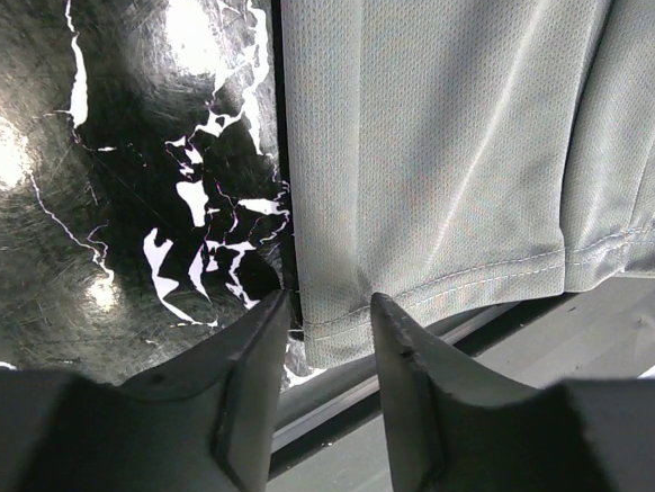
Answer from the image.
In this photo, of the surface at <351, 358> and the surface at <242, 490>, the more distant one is the surface at <351, 358>.
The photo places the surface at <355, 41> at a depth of 12.2 centimeters.
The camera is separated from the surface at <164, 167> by 11.9 centimeters.
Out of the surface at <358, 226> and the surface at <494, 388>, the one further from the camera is the surface at <358, 226>.
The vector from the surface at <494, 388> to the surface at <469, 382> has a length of 0.5 centimeters.
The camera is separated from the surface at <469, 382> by 7.6 centimeters.
